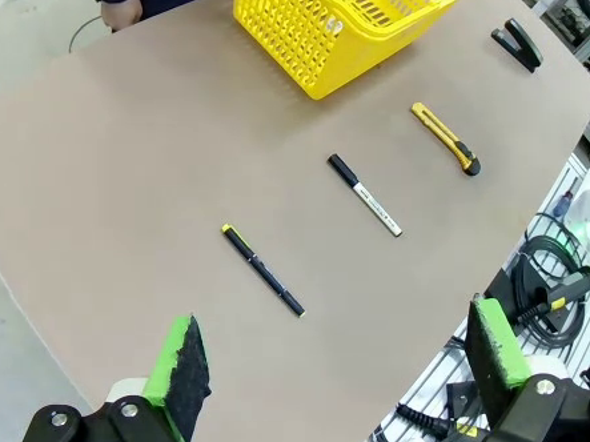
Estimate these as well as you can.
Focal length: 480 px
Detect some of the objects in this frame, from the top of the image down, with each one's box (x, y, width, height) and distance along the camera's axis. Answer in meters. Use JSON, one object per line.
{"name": "black stapler", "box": [491, 19, 51, 54], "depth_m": 0.903}
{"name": "yellow utility knife", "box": [412, 103, 69, 73], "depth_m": 0.712}
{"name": "black highlighter pen", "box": [222, 224, 83, 94], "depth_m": 0.536}

